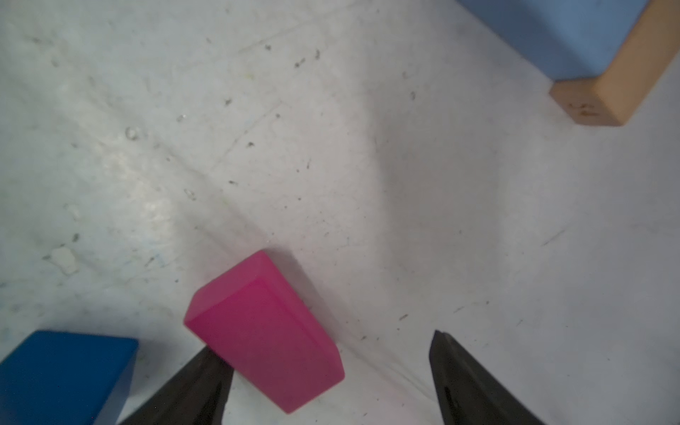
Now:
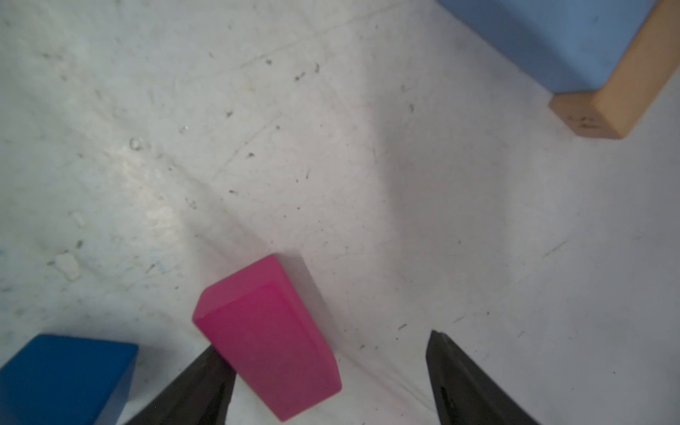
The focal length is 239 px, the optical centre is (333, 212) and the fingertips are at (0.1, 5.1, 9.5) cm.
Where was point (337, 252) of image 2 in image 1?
[339, 243]
